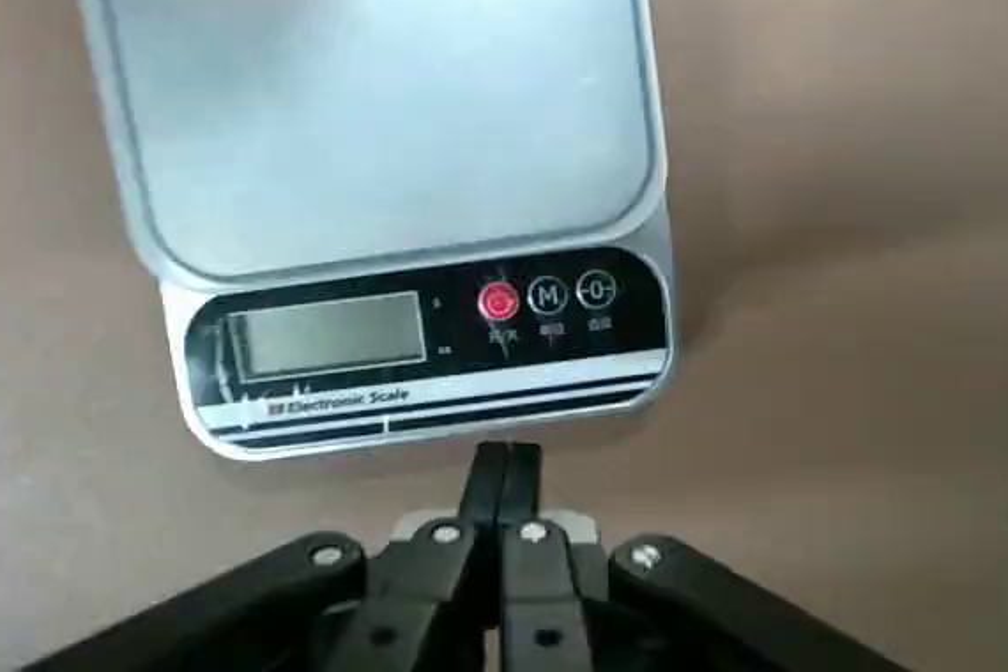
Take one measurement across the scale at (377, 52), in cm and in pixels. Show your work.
True span: about 14.5 cm
Edges: (114, 164), (659, 97)
Span in the image = sqrt((659 - 114)^2 + (164 - 97)^2) = 549 px
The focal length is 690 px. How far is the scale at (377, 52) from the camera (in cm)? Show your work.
Depth = focal length * true span / span in the image = 690 * 14.5 / 549 = 18.2 cm
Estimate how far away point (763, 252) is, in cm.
23.0
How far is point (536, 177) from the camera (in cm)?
18.7
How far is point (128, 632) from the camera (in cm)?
8.7
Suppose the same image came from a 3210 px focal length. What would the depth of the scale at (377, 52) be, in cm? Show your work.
Depth = focal length * true span / span in the image = 3210 * 14.5 / 549 = 84.8 cm
